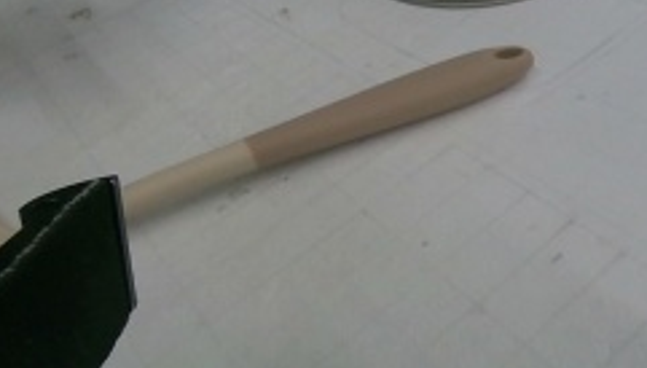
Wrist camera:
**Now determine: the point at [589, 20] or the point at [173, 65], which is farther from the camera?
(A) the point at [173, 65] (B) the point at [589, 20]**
A

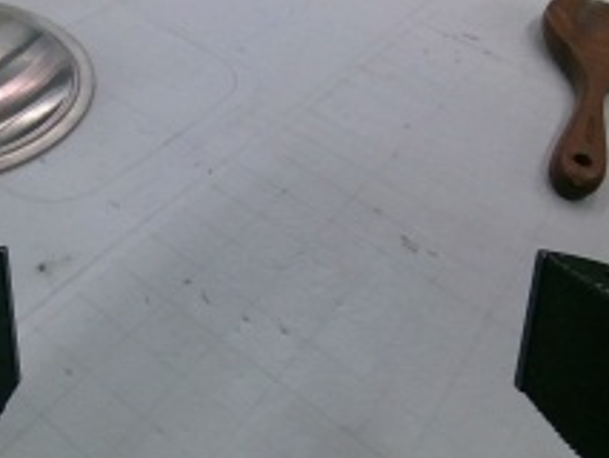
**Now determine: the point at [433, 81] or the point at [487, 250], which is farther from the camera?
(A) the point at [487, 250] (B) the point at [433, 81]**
B

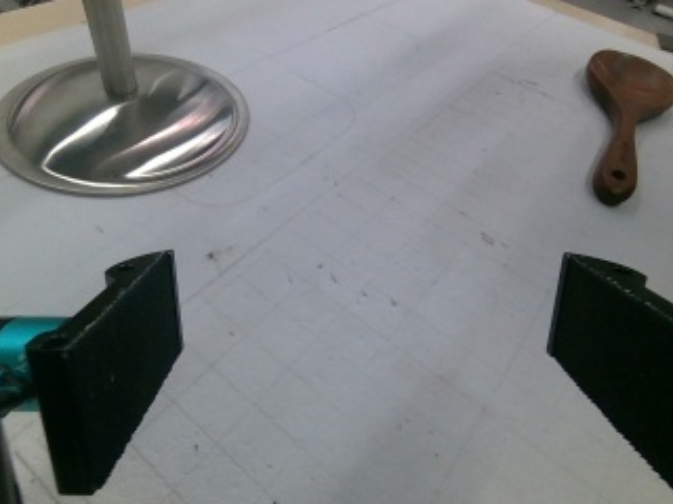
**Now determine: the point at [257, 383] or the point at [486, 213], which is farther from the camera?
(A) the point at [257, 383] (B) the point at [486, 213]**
B

